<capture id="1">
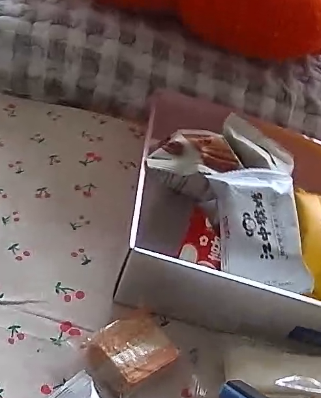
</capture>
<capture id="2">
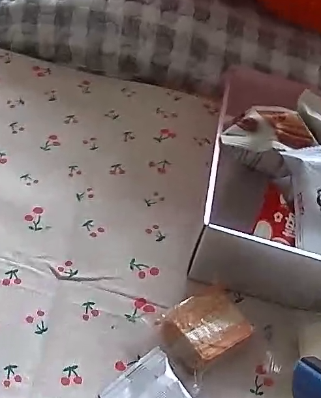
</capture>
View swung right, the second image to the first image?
Yes
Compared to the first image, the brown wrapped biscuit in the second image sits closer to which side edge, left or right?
Right
